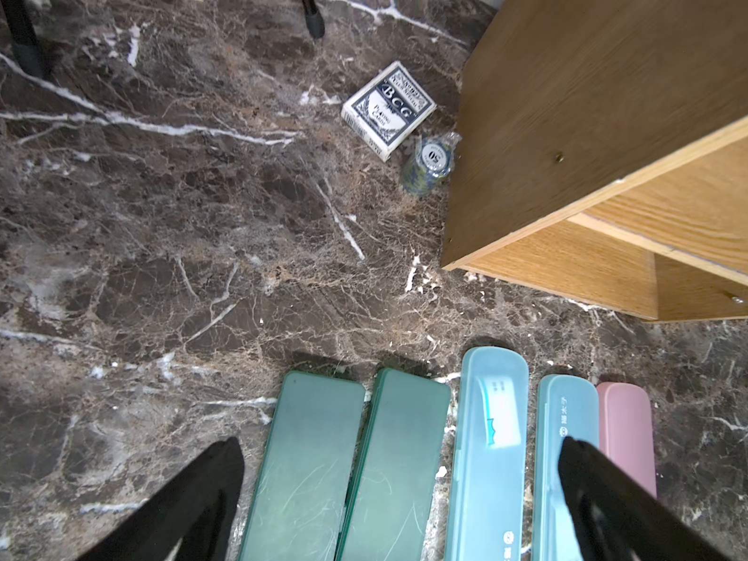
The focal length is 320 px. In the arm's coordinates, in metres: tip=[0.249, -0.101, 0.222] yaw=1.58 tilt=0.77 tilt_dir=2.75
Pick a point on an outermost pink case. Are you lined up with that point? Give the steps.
Outermost pink case: pixel (627, 434)
Where the gripper would land if lowered vertically: (328, 392)
Offset right in the image ≈ 0.338 m
Offset up in the image ≈ -0.057 m
Image right, in the arm's axes = (cos(yaw), sin(yaw)) = (cos(1.58), sin(1.58)) = (-0.009, 1.000)
Image up, in the arm's axes = (-sin(yaw), cos(yaw)) = (-1.000, -0.009)
Move = offset right × image right + offset up × image up = 0.338 × (-0.009, 1.000) + (-0.057) × (-1.000, -0.009) = (0.054, 0.339) m
Target = tip + move = (0.249, -0.101) + (0.054, 0.339) = (0.303, 0.238) m
Length of the move = √(0.054² + 0.339²) = 0.343 m
Lined up (within 0.02 m)? 0.343 ≥ 0.02, so no
